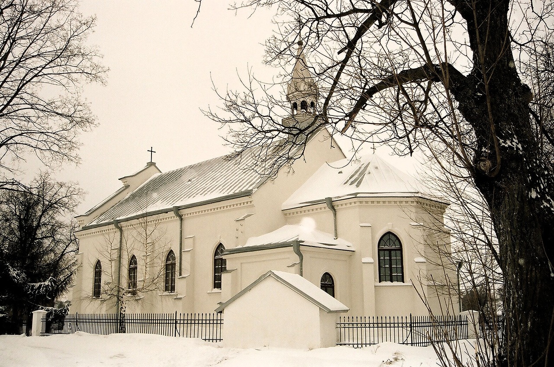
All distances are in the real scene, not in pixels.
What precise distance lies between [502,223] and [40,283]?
2438 centimetres

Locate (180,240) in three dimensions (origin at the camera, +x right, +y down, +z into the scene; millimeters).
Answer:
(-5022, 2977, 26812)

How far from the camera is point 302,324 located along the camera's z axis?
13.5 m

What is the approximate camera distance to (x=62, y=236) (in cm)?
4462

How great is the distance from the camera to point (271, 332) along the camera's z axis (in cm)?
1410

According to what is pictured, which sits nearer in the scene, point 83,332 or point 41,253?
point 83,332

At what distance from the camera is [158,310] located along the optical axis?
89.4ft

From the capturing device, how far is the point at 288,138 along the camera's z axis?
722cm

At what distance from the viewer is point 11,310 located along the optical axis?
26.9m

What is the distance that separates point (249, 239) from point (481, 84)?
1816cm

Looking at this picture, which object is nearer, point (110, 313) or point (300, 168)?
point (300, 168)

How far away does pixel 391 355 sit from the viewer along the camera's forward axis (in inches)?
477

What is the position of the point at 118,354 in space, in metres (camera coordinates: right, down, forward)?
(-4.60, 4.97, 15.02)

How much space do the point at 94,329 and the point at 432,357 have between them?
1600 centimetres

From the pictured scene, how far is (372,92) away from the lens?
645 cm

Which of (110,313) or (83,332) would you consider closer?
(83,332)

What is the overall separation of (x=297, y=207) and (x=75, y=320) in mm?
11085

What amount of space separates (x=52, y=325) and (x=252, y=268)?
9864 mm

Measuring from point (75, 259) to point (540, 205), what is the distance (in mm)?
44555

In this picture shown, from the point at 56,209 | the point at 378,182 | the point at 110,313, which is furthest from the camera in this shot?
the point at 110,313

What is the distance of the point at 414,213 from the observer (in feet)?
69.7

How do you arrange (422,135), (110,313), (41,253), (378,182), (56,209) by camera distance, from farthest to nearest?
(41,253)
(110,313)
(378,182)
(56,209)
(422,135)

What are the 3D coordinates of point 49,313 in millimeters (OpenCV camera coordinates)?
(-10384, 5958, 23578)
